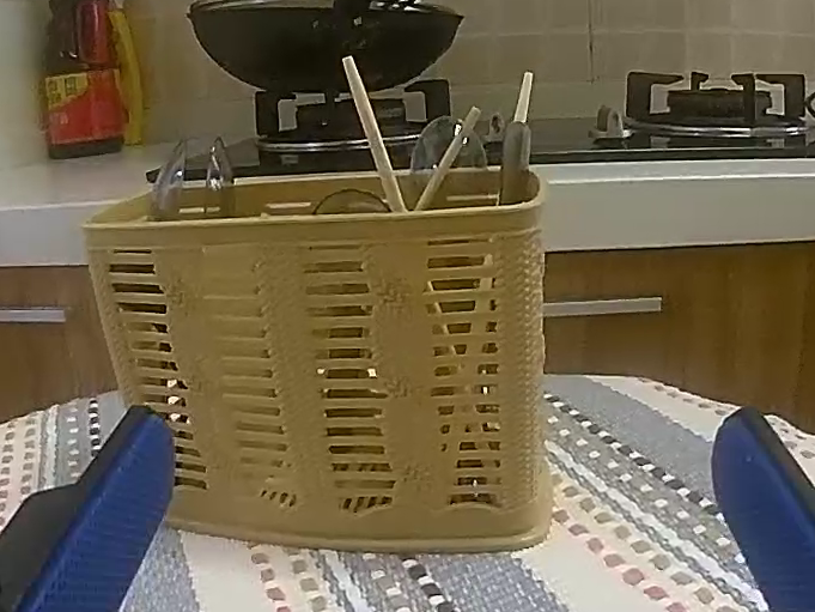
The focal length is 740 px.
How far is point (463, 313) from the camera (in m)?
0.256
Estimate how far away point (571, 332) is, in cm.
53.8
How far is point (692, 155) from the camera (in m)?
0.589
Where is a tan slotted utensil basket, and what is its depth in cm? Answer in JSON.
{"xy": [342, 375], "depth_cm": 26.7}
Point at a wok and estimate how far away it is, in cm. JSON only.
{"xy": [275, 40], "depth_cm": 70.1}
